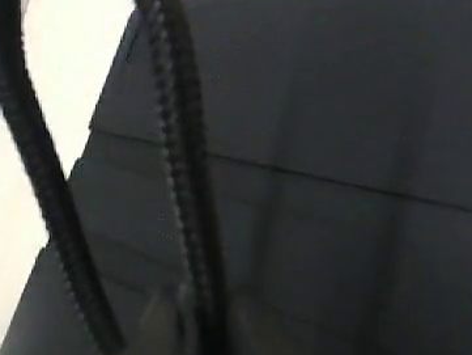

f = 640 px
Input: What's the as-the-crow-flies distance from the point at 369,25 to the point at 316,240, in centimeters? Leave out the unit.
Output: 6.6
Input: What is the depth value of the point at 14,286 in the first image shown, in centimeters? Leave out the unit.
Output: 35.2
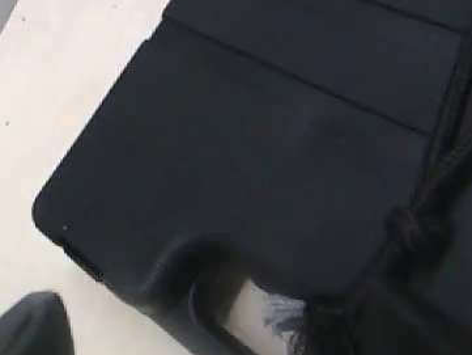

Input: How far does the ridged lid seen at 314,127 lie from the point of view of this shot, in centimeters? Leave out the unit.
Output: 23.6
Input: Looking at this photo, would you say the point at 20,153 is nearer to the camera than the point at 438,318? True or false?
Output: false
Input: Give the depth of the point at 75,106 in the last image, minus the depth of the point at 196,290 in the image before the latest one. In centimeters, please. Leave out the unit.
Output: 26.6
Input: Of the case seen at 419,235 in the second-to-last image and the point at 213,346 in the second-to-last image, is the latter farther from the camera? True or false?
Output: false
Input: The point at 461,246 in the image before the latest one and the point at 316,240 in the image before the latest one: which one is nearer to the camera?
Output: point at 461,246 in the image before the latest one
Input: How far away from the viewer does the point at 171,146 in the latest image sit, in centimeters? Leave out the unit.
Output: 25.9
